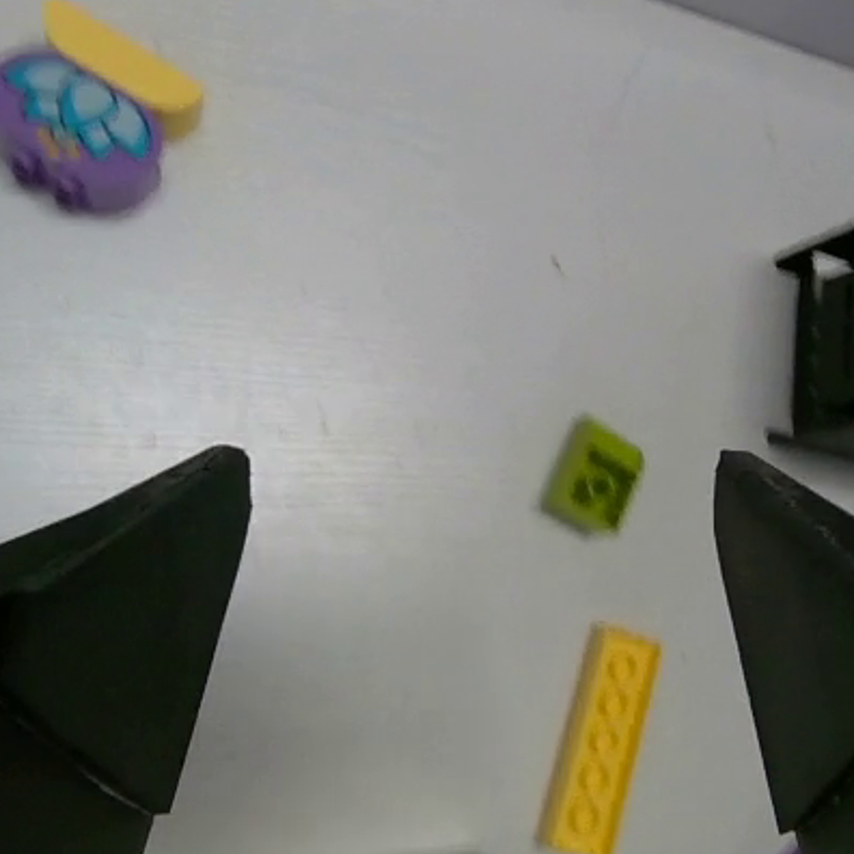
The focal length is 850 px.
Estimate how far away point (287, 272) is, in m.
0.362
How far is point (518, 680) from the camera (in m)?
0.371
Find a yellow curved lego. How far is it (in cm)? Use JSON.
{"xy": [85, 39], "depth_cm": 31.4}
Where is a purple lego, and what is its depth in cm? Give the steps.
Position in the image: (80, 139)
Opposite edges: (37, 186), (102, 81)
Span in the image = √((102 − 37)² + (186 − 81)²) = 123 px
True span ≈ 4.8 cm
Distance from the camera = focal length × true span ÷ span in the image = 850 × 4.8 ÷ 123 = 33.2 cm
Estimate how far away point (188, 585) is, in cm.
12.4
